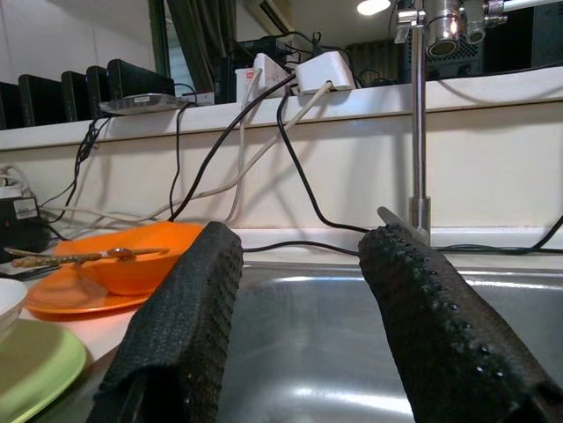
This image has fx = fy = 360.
Q: What is the depth value of the tap at (419, 115) in cm? Just the number.
A: 42.6
Q: How far is the point at (485, 162) from me, looking through this camera in cm? Just the number.
A: 46.7
Q: Compute the norm of the vector from the tap at (419, 115) to the point at (3, 221). Measure in cm. Just the number.
A: 69.6
Q: How far apart are the point at (485, 162) and the point at (326, 268) in real space, point to point in cm? Just the number.
A: 25.4
Q: Out of the point at (403, 308) and the point at (116, 254), which is closer in?
A: point at (403, 308)
Q: Relative to the camera, is the point at (478, 330) nearer than the point at (252, 307)?
A: Yes
Q: what's the real distance the point at (478, 330) to the point at (252, 307)
Measure in cm. Just the number.
A: 39.8
